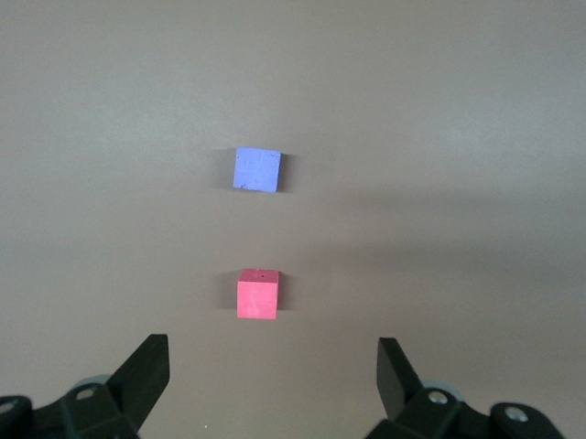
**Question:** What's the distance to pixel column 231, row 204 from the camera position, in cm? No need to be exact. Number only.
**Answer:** 57

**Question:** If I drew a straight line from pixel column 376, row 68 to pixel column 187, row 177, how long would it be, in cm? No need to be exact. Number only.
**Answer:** 34

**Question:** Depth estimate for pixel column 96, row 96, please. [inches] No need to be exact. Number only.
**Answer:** 21

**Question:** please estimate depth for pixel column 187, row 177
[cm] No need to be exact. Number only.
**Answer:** 56

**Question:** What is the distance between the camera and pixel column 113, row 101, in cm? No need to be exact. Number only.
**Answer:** 54

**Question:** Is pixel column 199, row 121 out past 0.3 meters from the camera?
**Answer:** Yes.

